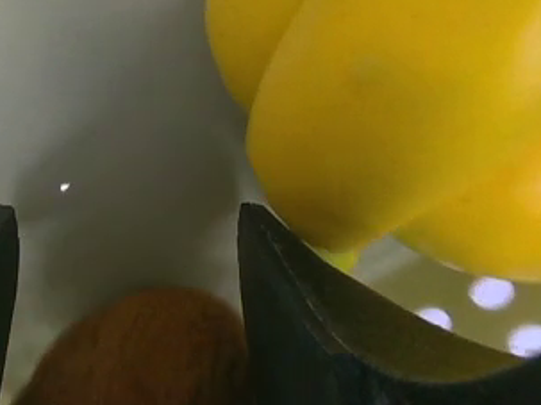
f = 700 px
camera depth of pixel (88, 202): 153 mm
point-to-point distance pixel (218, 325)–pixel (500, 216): 53 mm
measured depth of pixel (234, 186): 160 mm
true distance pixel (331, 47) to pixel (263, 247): 41 mm
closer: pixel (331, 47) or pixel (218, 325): Pixel (331, 47)
